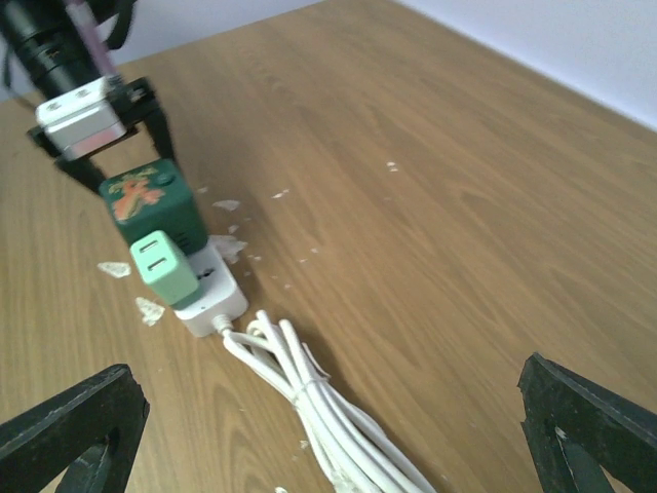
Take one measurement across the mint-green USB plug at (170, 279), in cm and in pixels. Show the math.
Physical span ≈ 5.7 cm
Opposite edges: (146, 236), (185, 306)
Apparent span = sqrt((185 - 146)^2 + (306 - 236)^2) = 80 px
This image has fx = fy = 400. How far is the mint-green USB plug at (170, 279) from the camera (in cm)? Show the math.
Depth = focal length * physical span / apparent span = 400 * 5.7 / 80 = 28.5 cm
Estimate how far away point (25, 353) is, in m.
0.319
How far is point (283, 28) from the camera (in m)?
0.672
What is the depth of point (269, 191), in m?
0.415
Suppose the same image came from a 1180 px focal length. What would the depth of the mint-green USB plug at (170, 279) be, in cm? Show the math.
Depth = focal length * physical span / apparent span = 1180 * 5.7 / 80 = 84.1 cm
